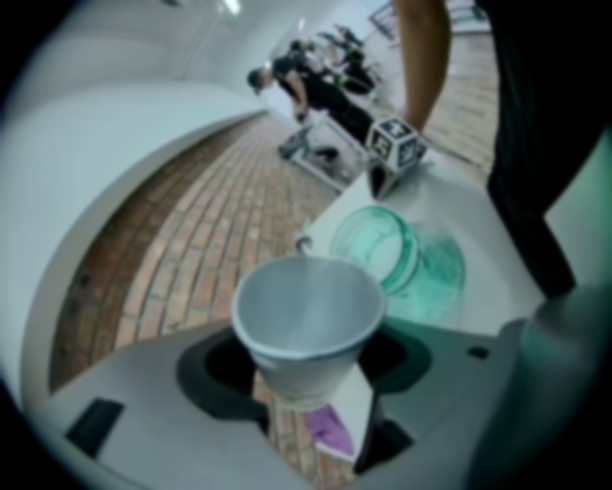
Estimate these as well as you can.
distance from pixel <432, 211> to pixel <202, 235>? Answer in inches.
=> 25.9
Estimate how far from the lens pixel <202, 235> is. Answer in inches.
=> 17.4
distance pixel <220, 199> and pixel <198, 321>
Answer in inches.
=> 19.5
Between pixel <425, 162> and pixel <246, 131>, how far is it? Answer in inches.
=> 66.4
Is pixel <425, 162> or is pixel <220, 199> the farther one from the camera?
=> pixel <220, 199>
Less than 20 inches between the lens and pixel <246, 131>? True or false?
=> False
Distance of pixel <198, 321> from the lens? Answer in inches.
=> 11.8
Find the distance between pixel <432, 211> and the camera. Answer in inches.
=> 9.8
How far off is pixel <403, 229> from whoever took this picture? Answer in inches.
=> 3.1
